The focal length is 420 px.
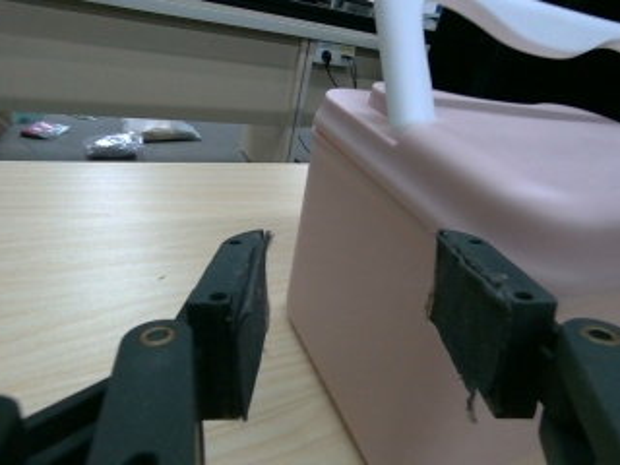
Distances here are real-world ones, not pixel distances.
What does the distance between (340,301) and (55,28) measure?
1.491 m

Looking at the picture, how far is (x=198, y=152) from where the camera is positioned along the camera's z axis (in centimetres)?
219.0

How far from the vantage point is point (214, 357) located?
0.241ft

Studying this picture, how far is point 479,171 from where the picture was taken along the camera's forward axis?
122 millimetres

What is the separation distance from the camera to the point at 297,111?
1.712m

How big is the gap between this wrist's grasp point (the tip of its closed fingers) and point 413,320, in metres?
0.063

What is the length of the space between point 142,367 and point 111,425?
0.034ft

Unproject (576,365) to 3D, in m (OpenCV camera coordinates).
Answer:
(0.038, 0.019, 0.059)

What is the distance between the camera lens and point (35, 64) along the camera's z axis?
4.346 feet

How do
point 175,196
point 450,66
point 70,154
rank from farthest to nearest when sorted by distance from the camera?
1. point 70,154
2. point 450,66
3. point 175,196

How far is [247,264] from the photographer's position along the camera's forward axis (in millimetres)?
85

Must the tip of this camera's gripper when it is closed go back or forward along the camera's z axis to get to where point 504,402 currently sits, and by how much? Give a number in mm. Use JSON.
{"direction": "back", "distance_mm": 40}

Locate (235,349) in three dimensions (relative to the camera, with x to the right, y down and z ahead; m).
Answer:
(-0.013, 0.020, 0.073)

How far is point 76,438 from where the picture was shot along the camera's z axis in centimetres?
6.0

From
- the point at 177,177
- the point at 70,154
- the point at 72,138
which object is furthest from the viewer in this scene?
the point at 72,138

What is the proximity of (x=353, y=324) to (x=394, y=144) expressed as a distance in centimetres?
8.9

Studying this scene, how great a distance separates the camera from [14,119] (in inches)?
83.14

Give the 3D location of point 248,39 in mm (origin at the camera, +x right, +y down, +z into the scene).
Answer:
(-219, -694, 1513)

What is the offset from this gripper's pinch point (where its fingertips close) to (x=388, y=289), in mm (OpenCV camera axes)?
(21, 16, 62)

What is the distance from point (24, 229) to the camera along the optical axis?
31.3 cm

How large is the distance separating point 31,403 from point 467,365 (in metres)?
0.206

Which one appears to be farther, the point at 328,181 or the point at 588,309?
the point at 328,181

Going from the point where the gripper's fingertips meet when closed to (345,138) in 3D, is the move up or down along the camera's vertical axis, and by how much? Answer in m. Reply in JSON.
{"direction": "up", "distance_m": 0.051}

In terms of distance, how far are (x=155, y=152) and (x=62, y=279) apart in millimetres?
1987

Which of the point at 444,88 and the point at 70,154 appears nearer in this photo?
the point at 444,88

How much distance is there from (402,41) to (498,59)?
1406 mm

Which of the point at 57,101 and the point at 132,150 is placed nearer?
the point at 57,101
